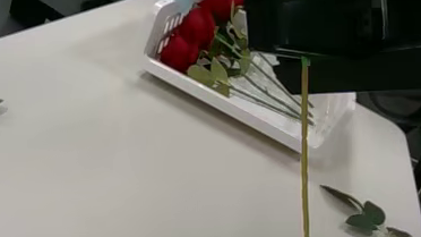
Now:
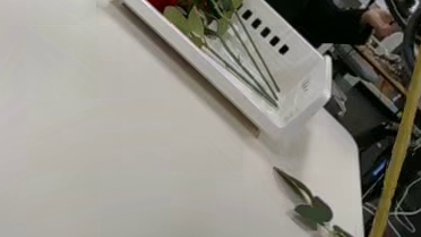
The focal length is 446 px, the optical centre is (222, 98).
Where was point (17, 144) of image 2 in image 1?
[94, 236]
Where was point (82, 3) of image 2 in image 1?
[116, 89]
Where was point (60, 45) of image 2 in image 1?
[107, 136]
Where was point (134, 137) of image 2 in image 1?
[186, 199]
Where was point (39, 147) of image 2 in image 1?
[111, 234]
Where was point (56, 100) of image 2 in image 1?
[115, 187]
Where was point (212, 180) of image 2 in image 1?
[262, 217]
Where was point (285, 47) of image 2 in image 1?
hidden
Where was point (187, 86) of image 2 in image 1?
[224, 133]
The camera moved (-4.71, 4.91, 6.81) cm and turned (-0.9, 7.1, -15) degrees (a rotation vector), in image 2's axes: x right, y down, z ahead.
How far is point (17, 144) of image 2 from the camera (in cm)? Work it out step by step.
Match in image 1: (94, 236)
Lens distortion: small
Without the rotation = (94, 236) rotated by (0.9, -7.1, 15) degrees = (0, 188)
Disparity in y = 188 - 144 = 44 px
Pixels from centre = 188 - 98 = 90 px
Depth = (focal length · move down - pixels from centre · move ahead) / disparity = (446 · 4.91 - 90 · 6.81) / 44 = (2189.86 - 612.9) / 44 = 1576.96 / 44 = 35.8 cm
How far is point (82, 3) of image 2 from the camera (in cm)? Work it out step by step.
Match in image 1: (116, 89)
Lens distortion: small
Without the rotation = (116, 89) rotated by (0.9, -7.1, 15) degrees = (63, 46)
Disparity in y = 46 - 3 = 43 px
Pixels from centre = 46 - 98 = -52 px
Depth = (focal length · move down - pixels from centre · move ahead) / disparity = (446 · 4.91 - (-52) · 6.81) / 43 = (2189.86 - (-354.12)) / 43 = 2543.98 / 43 = 59.2 cm
